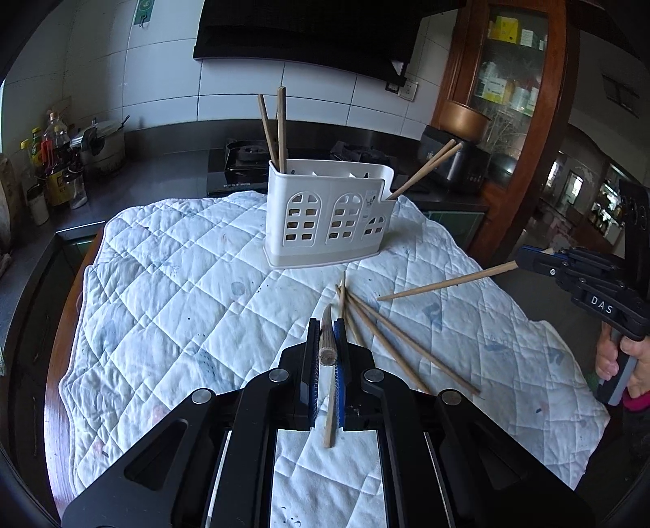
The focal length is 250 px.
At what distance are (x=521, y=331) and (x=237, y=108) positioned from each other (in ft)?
3.661

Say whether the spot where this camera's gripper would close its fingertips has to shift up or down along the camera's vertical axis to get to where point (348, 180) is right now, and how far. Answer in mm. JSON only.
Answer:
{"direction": "up", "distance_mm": 137}

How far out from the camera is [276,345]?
0.260 m

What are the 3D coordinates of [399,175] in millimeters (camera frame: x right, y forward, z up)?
(287, 925, 348)

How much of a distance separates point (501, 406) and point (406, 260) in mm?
292

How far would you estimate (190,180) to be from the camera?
597 millimetres

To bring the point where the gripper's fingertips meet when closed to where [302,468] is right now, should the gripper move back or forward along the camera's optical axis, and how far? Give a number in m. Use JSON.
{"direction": "forward", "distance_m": 0.031}

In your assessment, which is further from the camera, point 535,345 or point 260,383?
point 535,345

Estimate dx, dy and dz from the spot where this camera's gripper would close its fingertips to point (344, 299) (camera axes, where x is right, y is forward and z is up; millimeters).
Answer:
(22, 193, -13)

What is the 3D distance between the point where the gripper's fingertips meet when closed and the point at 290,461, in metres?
0.146

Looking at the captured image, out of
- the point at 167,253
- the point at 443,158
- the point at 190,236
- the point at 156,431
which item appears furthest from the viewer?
the point at 190,236

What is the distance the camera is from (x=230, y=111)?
2.642ft

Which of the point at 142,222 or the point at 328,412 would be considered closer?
the point at 328,412

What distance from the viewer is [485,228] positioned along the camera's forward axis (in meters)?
1.015

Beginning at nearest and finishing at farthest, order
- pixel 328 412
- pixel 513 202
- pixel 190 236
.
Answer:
pixel 328 412
pixel 190 236
pixel 513 202

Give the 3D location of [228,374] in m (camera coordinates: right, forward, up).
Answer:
(-0.100, 0.220, -0.112)

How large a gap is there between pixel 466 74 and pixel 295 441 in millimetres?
1533

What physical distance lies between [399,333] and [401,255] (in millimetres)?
185

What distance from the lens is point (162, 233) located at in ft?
1.216

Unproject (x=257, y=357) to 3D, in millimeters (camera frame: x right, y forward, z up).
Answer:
(-73, 243, -99)

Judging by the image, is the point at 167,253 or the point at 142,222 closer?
the point at 167,253

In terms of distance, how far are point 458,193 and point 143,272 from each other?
3.572 feet

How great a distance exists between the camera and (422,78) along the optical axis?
96.3 centimetres

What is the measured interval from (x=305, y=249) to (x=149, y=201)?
44.6cm

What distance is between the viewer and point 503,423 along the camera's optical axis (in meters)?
0.205

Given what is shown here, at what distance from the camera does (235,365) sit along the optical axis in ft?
0.755

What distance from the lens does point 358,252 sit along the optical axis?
0.404 m
